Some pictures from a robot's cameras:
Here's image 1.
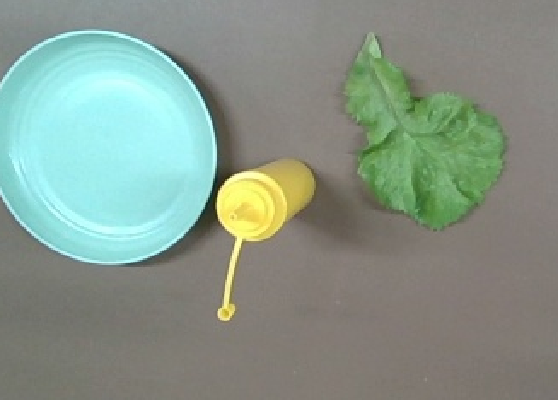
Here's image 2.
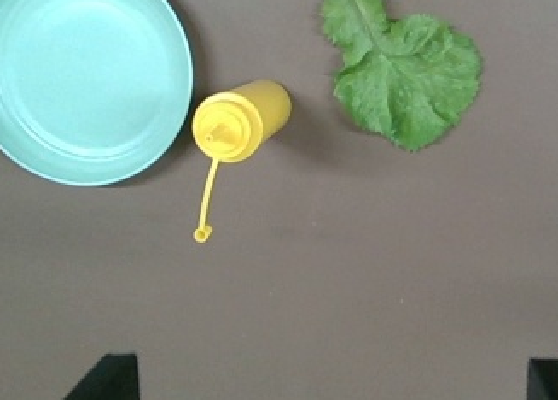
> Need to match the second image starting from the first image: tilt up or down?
down
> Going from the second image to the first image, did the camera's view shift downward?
no
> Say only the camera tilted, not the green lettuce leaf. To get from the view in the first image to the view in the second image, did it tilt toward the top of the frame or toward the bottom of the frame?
toward the bottom of the frame
